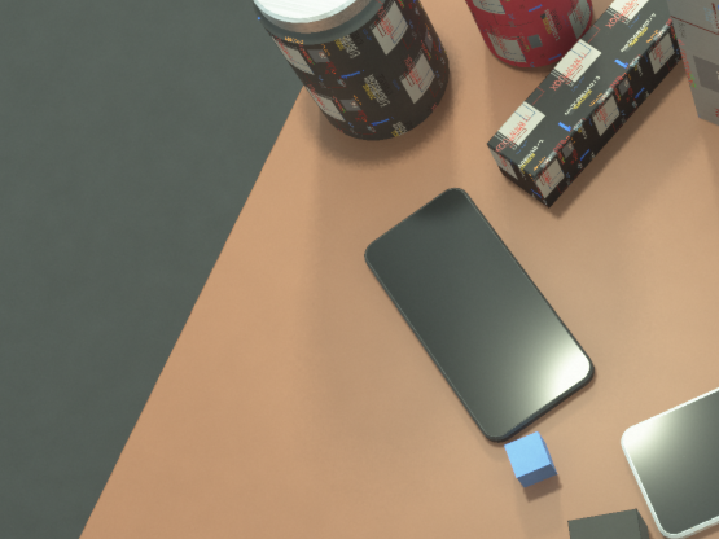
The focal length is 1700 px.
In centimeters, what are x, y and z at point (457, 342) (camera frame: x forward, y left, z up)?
(99.7, -5.8, -4.3)

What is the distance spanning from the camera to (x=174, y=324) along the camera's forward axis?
1.821m

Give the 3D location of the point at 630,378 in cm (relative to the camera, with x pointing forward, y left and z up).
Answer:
(96.5, -15.4, -6.2)

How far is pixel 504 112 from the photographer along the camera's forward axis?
1058mm

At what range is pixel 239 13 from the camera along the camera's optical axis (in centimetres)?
195.7

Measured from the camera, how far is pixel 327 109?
105.3 centimetres

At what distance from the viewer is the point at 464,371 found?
3.243ft

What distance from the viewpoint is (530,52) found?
1040mm

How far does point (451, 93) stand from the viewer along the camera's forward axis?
1075 mm

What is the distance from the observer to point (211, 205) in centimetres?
186.6

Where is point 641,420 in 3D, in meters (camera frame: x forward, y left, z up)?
(0.953, -0.159, -0.085)

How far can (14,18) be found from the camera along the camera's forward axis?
6.747ft
